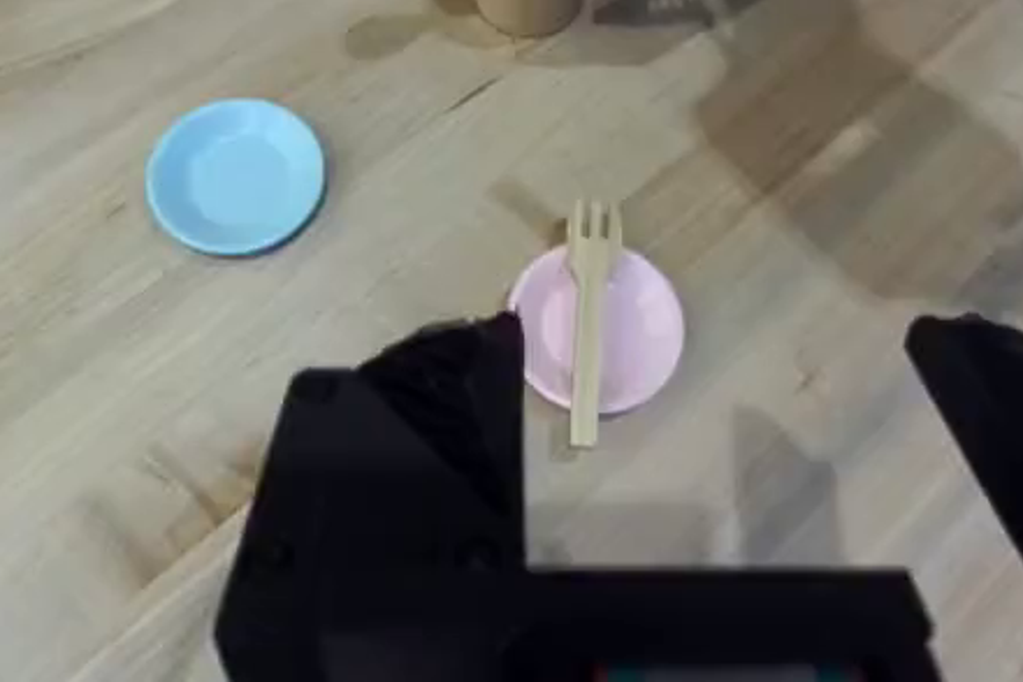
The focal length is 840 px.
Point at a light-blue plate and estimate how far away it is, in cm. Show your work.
Pixel: (237, 168)
Edge pixels: (147, 177), (323, 177)
Span in the image = 323 - 147 = 176 px
Physical span: about 7.8 cm
Depth = focal length * physical span / span in the image = 840 * 7.8 / 176 = 37.2 cm
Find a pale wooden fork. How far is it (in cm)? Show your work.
Pixel: (592, 230)
Edge pixels: (593, 202), (593, 444)
Span in the image = 444 - 202 = 242 px
Physical span: about 11.1 cm
Depth = focal length * physical span / span in the image = 840 * 11.1 / 242 = 38.5 cm
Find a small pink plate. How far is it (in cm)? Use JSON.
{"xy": [643, 312], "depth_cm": 38.1}
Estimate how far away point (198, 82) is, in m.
0.414
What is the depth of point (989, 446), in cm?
14.9
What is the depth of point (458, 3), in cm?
44.1
